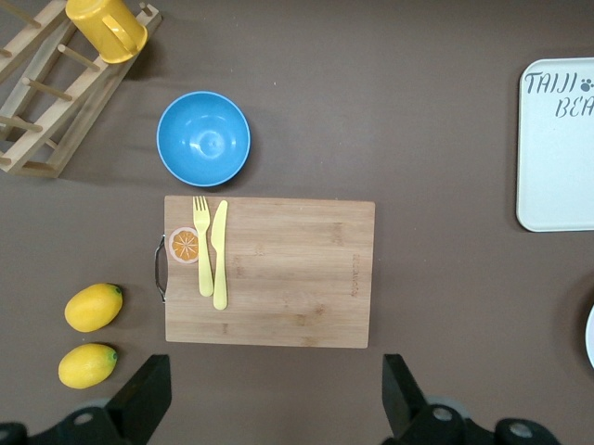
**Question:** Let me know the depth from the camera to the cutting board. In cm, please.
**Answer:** ~57.0 cm

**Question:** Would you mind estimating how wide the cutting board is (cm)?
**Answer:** ~32.4 cm

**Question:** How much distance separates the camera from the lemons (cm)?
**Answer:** ~53.9 cm

